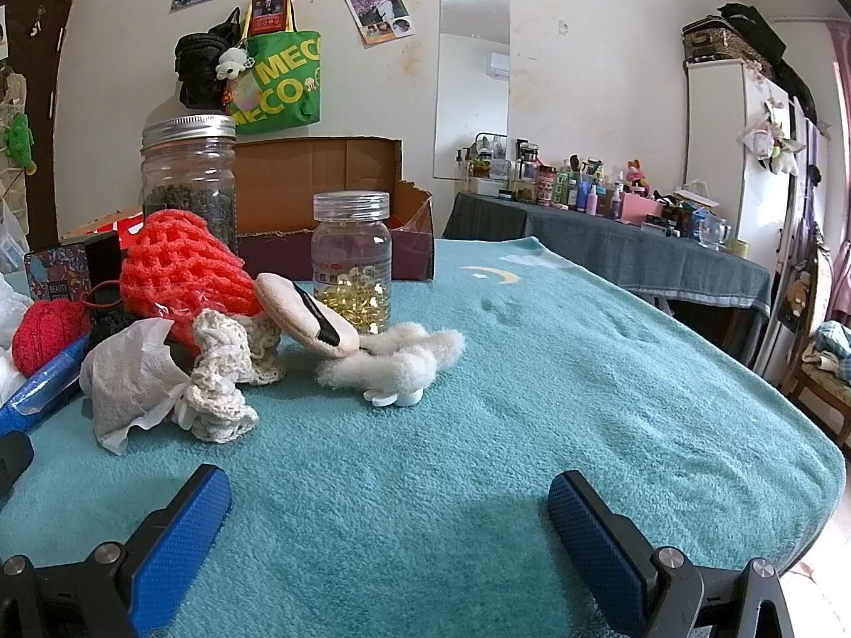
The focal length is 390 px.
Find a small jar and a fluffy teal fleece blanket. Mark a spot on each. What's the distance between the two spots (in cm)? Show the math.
Small jar: pixel (350, 241), depth ≈ 18.8 cm
Fluffy teal fleece blanket: pixel (389, 589), depth ≈ 8.2 cm
Difference in the image plane ≈ 11.7 cm
Depth difference = 18.8 - 8.2 = 10.6 cm
Straight-line distance = √(difference in the image plane² + depth difference²) = √(11.7² + 10.6²) = 15.8 cm
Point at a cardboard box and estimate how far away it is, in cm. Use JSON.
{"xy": [281, 174], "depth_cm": 49.0}
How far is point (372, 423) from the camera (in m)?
0.143
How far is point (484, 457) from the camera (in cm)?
12.8
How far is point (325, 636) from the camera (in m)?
0.070
